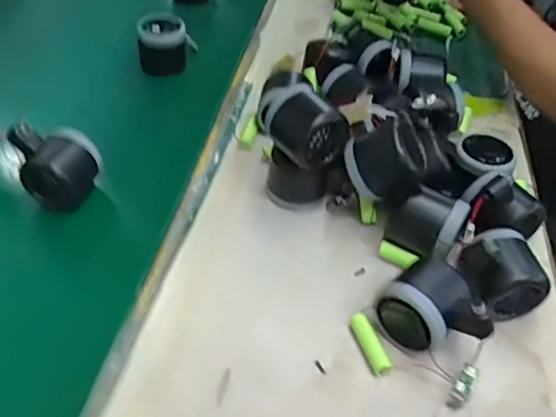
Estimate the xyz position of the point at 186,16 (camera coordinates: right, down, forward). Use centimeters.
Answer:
(-15.1, -31.9, 94.5)

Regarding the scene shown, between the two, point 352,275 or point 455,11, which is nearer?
point 352,275

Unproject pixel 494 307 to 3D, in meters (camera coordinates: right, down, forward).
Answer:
(0.174, 0.080, 0.457)

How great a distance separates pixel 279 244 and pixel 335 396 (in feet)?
0.499

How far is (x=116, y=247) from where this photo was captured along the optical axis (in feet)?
1.783

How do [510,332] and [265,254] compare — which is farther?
[265,254]

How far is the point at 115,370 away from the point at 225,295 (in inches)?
4.37

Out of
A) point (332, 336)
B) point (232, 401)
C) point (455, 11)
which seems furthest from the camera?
point (455, 11)

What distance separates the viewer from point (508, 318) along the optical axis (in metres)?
0.459

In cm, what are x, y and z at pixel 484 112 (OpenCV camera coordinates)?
(26.3, -12.3, 72.5)

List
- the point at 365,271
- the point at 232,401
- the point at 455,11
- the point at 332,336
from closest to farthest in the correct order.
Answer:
the point at 232,401
the point at 332,336
the point at 365,271
the point at 455,11

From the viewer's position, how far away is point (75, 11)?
3.451 feet

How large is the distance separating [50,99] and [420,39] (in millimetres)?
730

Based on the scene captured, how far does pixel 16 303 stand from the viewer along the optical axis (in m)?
0.536

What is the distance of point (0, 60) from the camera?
1137mm

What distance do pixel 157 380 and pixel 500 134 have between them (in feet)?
1.607

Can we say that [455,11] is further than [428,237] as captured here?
Yes

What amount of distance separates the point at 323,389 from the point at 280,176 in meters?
0.209

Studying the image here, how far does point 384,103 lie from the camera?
569 millimetres

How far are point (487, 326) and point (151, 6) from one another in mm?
805

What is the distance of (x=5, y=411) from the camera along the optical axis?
52.3 centimetres

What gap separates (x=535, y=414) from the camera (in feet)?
1.350

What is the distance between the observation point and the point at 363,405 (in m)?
0.416
